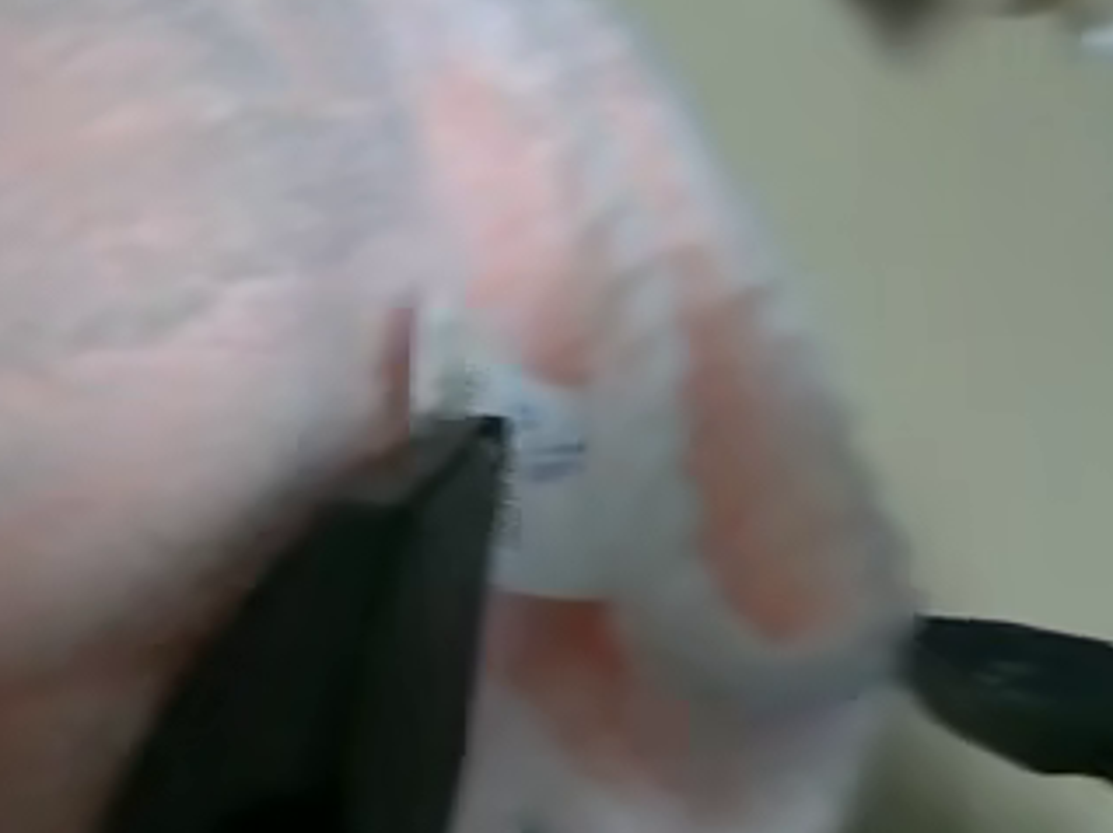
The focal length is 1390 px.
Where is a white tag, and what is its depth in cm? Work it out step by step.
Location: (460, 379)
Edge pixels: (450, 309), (586, 598)
Apparent size = sqrt((586 - 450)^2 + (598 - 309)^2) = 319 px
True size ≈ 3.1 cm
Depth = focal length * true size / apparent size = 1390 * 3.1 / 319 = 13.5 cm
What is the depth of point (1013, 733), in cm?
19.3
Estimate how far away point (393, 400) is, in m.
0.12
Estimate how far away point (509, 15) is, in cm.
15.1
